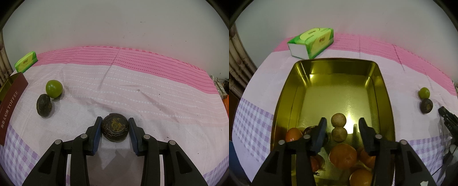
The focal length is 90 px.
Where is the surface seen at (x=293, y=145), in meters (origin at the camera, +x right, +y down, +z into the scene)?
(-0.047, 0.046, 0.065)

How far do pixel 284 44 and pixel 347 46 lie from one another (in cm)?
31.1

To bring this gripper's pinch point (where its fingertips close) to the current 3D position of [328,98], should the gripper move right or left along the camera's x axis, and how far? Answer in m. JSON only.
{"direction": "left", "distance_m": 0.027}

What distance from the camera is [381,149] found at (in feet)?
0.19

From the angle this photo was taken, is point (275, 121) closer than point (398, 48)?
Yes

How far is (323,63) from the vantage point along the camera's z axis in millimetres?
171

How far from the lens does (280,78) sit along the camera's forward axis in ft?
0.64

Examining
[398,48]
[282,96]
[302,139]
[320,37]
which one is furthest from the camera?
[398,48]

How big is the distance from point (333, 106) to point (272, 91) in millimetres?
169

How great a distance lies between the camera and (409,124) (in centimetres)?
14.7

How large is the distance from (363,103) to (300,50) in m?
0.22

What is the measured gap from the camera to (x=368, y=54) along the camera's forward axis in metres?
0.25

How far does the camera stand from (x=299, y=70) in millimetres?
174

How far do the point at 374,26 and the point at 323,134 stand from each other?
1.342 ft

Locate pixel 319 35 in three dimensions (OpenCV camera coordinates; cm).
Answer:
(-6.6, -17.7, 20.4)

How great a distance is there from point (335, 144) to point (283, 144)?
0.09 metres

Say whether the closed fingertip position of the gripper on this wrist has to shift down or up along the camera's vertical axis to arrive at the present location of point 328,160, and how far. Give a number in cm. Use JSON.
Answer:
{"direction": "down", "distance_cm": 7.1}

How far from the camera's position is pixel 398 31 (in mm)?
243

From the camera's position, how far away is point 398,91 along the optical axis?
18.8 cm

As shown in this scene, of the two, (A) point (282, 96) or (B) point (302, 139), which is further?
(A) point (282, 96)

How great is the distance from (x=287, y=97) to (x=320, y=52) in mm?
180

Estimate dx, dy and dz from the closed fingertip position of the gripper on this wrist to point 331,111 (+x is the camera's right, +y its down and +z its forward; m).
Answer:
(-0.020, -0.009, 0.030)

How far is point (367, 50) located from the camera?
0.26 m

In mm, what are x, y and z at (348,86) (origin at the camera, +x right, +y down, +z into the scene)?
(11, -21, 186)

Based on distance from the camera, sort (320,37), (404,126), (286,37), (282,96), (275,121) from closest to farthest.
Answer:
1. (275,121)
2. (282,96)
3. (404,126)
4. (320,37)
5. (286,37)

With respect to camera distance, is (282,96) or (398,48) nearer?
(282,96)

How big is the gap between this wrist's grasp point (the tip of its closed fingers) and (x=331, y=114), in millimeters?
34
